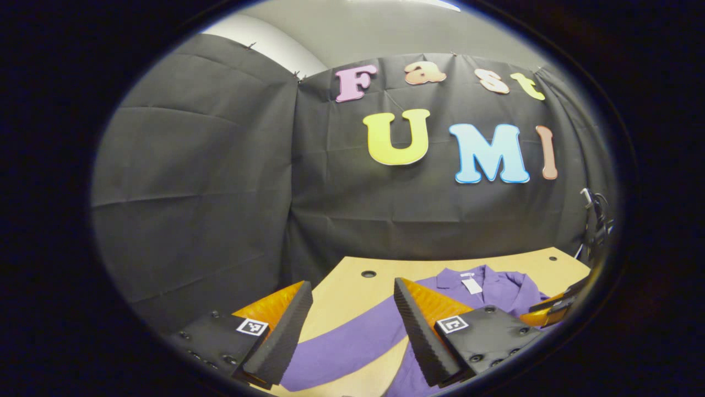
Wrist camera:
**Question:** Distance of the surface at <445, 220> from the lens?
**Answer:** about 29.1 inches

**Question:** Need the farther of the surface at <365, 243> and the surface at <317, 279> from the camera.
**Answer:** the surface at <317, 279>

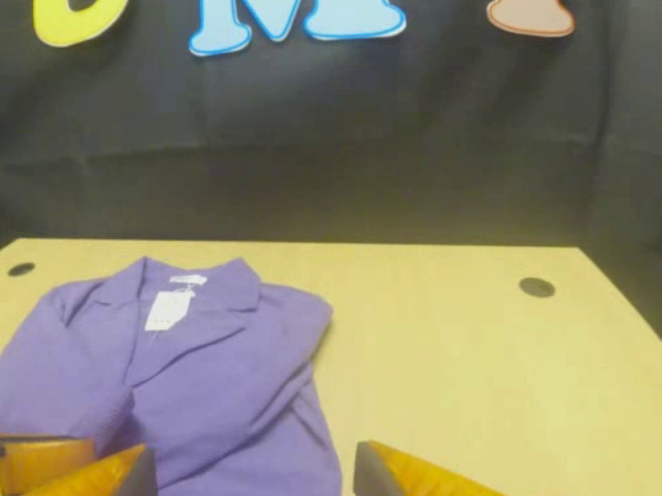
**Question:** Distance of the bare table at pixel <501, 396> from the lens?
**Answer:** about 14.4 inches

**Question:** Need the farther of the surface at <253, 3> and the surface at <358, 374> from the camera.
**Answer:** the surface at <253, 3>

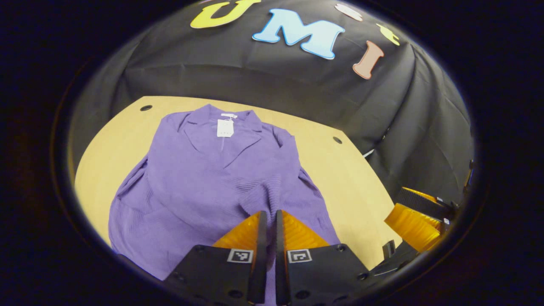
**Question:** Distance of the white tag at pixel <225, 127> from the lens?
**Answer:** about 15.8 inches

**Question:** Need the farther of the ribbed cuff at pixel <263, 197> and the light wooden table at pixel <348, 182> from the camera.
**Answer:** the light wooden table

